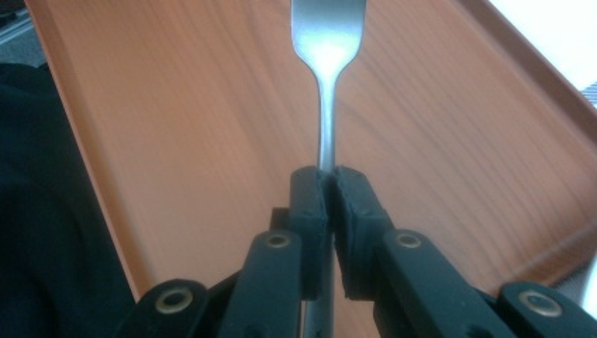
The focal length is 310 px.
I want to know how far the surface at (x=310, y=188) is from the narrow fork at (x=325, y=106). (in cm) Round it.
Estimated: 3 centimetres.
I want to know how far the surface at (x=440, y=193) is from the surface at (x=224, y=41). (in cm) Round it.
Estimated: 17 centimetres.
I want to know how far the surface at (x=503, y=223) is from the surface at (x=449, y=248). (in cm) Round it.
Estimated: 3 centimetres.
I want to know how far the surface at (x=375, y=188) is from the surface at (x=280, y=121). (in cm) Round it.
Estimated: 7 centimetres.
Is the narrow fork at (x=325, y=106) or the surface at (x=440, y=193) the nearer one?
It looks like the narrow fork at (x=325, y=106) is nearer.
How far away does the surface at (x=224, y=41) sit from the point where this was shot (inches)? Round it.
About 8 inches.
